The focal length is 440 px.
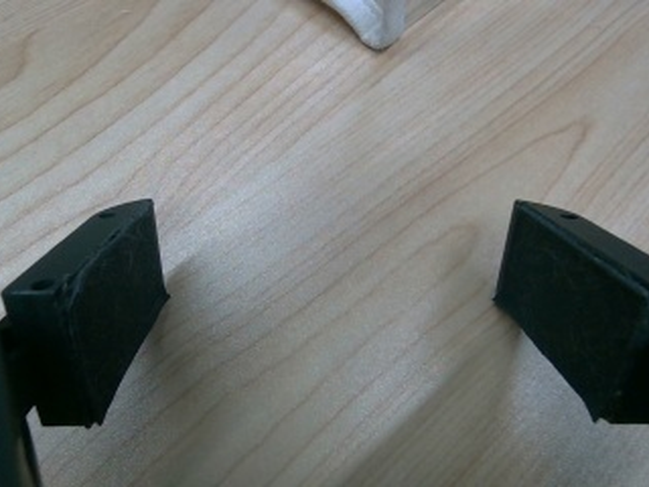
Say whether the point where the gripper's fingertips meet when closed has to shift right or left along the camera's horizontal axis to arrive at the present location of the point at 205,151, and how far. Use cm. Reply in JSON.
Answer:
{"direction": "left", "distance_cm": 3.2}

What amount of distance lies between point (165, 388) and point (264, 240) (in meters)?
0.041

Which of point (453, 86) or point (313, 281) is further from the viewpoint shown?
point (453, 86)

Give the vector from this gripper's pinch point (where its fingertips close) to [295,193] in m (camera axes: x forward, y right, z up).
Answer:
(0.007, -0.007, 0.008)

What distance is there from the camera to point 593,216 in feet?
0.386

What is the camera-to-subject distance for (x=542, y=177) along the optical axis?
12.2 centimetres

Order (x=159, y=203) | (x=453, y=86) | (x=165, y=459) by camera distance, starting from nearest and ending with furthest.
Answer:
(x=165, y=459) → (x=159, y=203) → (x=453, y=86)

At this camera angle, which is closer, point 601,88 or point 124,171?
point 124,171

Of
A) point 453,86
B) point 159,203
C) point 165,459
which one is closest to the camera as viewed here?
point 165,459

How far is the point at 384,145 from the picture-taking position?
123 mm

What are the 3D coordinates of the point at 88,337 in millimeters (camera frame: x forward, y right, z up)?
(63, -35, -14)

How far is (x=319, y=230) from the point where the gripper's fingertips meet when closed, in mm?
4

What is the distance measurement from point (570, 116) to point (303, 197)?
8.3 cm

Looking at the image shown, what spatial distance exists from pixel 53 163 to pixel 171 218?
1.46 inches

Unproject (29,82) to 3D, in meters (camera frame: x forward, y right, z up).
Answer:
(0.124, -0.086, 0.047)

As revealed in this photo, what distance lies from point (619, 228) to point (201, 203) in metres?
0.108

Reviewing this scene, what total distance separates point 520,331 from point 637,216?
0.048 meters

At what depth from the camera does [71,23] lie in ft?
0.441

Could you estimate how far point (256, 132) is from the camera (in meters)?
0.122

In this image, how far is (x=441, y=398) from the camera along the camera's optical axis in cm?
9.7

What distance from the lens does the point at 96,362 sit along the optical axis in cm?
6.5

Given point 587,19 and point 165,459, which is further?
point 587,19

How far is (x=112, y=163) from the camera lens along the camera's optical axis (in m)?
0.115

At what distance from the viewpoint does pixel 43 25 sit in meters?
0.133

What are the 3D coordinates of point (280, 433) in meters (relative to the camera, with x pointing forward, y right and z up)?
(0.092, -0.009, -0.040)

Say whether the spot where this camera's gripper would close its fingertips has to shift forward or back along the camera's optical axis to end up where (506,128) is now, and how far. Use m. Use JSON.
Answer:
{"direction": "forward", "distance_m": 0.019}
